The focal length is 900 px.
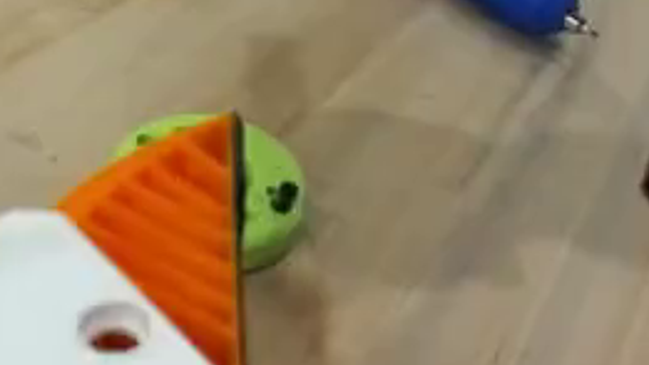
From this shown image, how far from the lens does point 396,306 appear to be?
0.403 meters

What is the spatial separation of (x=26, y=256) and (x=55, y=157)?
0.317 m

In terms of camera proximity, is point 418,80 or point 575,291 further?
point 418,80

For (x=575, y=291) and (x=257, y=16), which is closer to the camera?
(x=575, y=291)

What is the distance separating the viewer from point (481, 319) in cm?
41.1

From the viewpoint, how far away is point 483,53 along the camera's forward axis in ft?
1.936

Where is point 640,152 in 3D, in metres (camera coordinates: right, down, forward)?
(0.179, -0.018, 0.542)

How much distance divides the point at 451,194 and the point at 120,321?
0.370 m

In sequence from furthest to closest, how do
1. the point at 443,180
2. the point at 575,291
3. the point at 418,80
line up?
1. the point at 418,80
2. the point at 443,180
3. the point at 575,291

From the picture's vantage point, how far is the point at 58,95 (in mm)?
457

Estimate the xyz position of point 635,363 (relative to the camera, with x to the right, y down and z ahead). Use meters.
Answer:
(0.132, 0.077, 0.414)

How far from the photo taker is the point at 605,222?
485mm

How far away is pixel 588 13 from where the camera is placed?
2.197ft

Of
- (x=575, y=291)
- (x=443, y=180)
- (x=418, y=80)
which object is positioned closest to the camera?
(x=575, y=291)

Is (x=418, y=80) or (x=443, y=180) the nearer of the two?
(x=443, y=180)

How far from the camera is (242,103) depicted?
0.490 metres

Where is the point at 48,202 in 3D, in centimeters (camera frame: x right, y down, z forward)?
(-12.4, 0.9, 39.8)

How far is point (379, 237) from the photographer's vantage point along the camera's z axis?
17.11 inches

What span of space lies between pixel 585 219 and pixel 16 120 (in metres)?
0.293

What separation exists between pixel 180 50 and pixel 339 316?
7.97 inches

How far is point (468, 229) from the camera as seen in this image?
45.3cm

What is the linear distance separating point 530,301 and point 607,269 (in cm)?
5.4

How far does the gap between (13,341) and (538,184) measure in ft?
1.373
